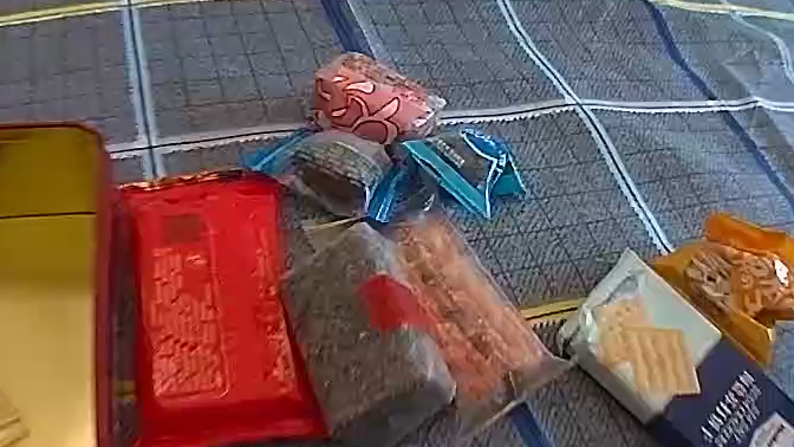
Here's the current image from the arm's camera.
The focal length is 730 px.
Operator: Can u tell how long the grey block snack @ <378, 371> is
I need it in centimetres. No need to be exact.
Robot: Lengthwise, the grey block snack @ <378, 371> comes in at around 7 cm.
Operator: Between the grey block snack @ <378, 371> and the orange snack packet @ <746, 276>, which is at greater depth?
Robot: Of the grey block snack @ <378, 371> and the orange snack packet @ <746, 276>, the one with the larger depth is the orange snack packet.
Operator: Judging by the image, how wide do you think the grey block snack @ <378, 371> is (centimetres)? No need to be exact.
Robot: Edge to edge, the grey block snack @ <378, 371> spans 4 cm.
